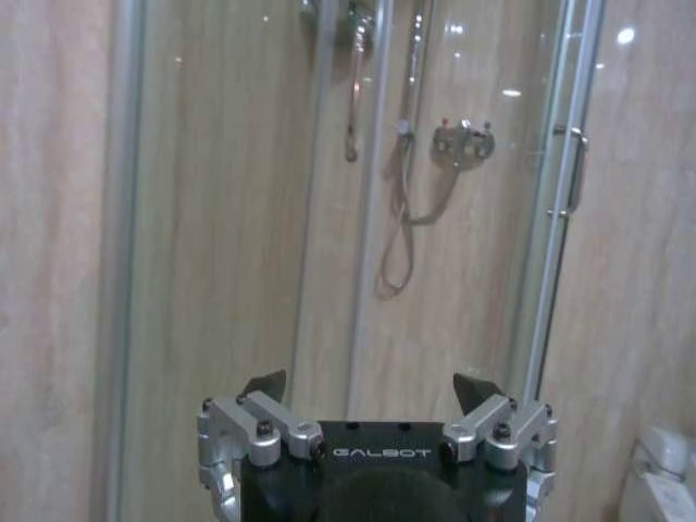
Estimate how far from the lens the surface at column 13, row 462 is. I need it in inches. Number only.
22.5

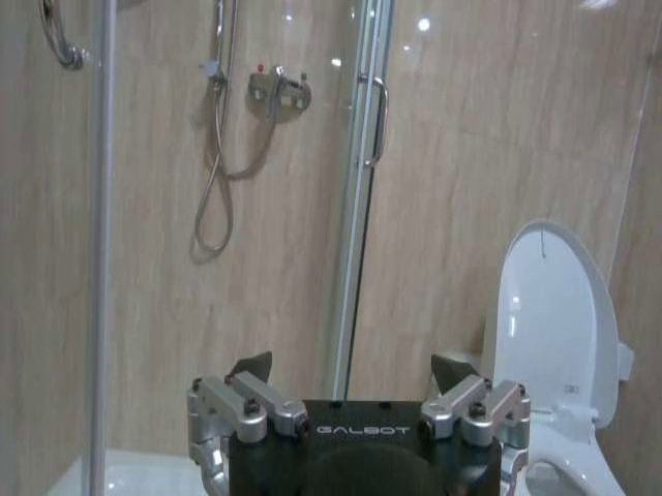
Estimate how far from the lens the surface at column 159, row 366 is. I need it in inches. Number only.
45.9

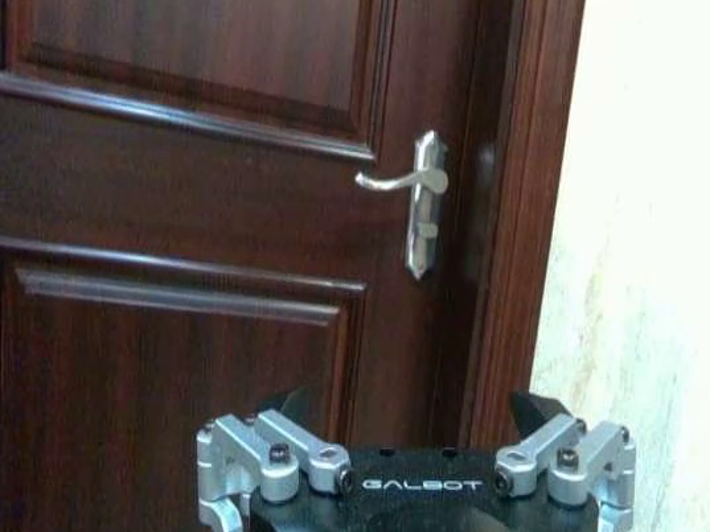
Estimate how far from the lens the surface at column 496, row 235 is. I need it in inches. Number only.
19.4

